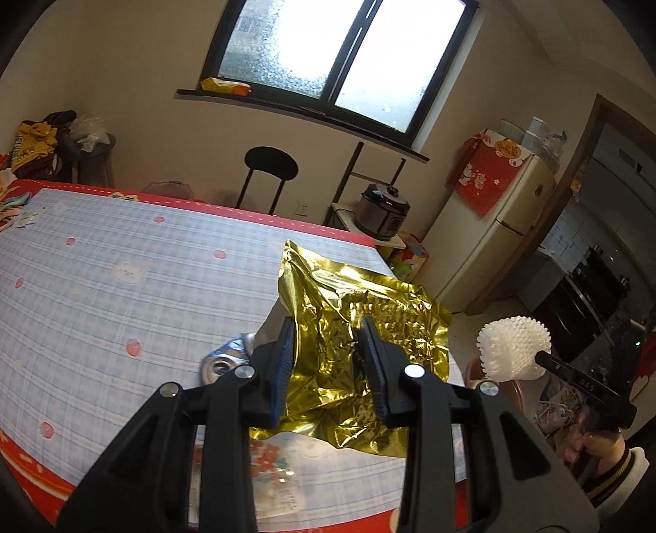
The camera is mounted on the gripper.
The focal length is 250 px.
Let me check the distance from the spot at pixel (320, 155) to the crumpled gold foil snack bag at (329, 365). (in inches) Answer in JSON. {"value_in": 55.8}
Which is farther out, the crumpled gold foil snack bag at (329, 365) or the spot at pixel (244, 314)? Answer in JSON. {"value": "spot at pixel (244, 314)"}
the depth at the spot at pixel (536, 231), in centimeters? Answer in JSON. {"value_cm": 140.7}
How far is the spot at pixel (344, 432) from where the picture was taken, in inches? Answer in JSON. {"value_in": 3.7}
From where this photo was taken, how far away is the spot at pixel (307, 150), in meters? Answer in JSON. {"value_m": 1.315}
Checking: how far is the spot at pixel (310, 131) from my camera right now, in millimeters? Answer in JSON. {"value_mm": 1242}
